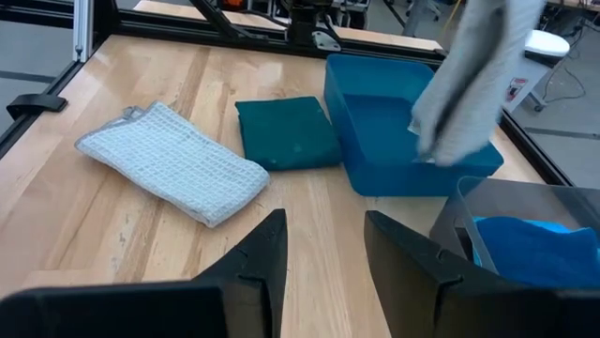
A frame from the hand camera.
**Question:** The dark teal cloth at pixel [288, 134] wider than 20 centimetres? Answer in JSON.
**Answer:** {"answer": false}

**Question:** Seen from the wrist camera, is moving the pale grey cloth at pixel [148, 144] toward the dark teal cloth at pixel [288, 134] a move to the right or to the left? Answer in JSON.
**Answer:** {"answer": "right"}

